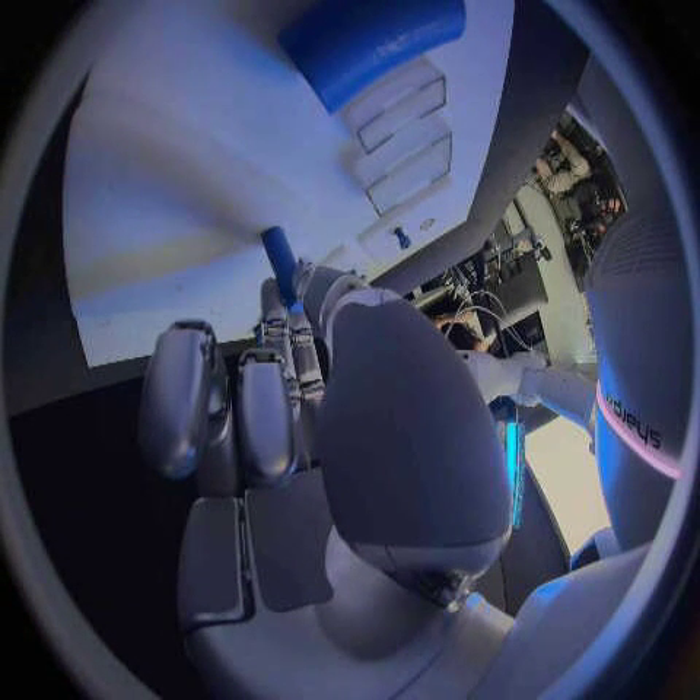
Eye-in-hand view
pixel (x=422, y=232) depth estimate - 0.25 m
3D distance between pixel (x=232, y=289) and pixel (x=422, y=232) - 0.24 m
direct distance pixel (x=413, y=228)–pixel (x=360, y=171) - 0.14 m
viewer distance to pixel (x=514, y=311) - 1.15 m
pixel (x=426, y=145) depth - 0.10 m
